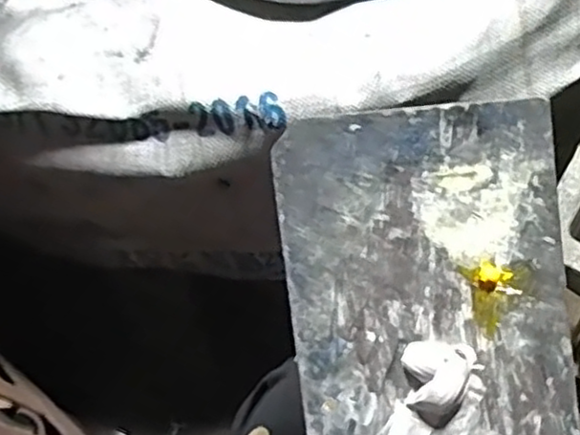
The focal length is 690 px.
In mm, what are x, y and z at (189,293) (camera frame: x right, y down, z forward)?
(-110, 91, 868)

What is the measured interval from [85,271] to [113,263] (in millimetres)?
129

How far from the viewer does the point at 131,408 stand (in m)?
0.884

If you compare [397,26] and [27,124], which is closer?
[397,26]

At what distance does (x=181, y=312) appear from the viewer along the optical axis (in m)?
0.873

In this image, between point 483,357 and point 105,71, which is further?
point 105,71

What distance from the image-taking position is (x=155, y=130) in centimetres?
54.4

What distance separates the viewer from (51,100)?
54.6cm

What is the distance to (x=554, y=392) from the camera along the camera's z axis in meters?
0.289

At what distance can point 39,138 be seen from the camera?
1.910ft

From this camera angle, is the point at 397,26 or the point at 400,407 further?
the point at 397,26

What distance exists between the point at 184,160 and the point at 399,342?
0.294 m

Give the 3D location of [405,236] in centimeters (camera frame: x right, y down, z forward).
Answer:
(4.9, 0.8, 28.9)

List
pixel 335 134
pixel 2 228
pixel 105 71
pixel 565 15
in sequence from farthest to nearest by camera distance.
pixel 2 228 → pixel 105 71 → pixel 565 15 → pixel 335 134

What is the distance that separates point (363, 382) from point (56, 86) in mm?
355

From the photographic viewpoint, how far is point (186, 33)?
0.544 metres

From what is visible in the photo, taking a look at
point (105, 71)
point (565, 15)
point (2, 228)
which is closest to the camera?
point (565, 15)

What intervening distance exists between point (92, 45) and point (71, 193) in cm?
13.2

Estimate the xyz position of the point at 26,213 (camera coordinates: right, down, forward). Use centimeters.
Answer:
(-21.9, -0.2, 67.5)

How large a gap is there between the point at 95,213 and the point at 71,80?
0.143m

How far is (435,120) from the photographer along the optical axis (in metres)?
0.285

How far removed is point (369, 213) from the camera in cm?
28.8

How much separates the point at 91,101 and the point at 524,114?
0.352 m
